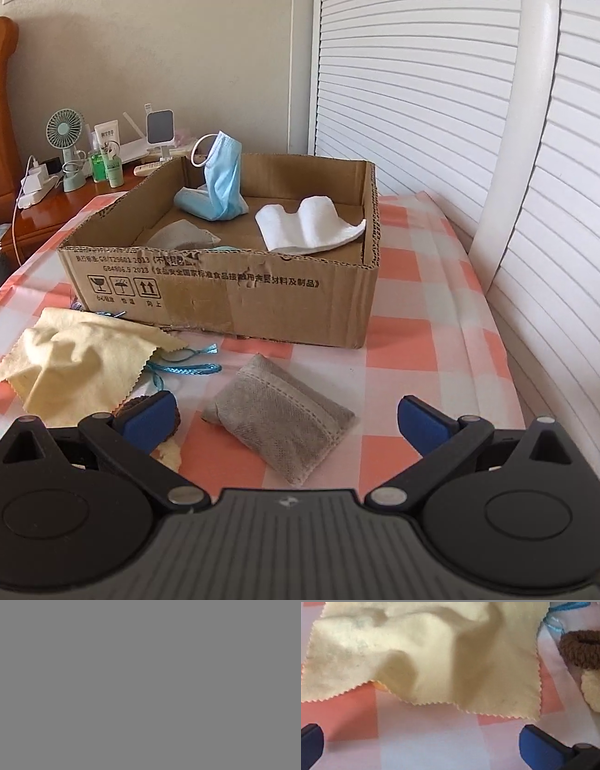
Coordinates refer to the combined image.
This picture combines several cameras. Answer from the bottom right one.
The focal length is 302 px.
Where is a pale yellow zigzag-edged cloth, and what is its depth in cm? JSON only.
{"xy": [425, 643], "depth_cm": 17.1}
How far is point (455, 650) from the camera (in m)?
0.167
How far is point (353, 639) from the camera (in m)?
0.195
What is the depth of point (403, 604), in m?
0.206
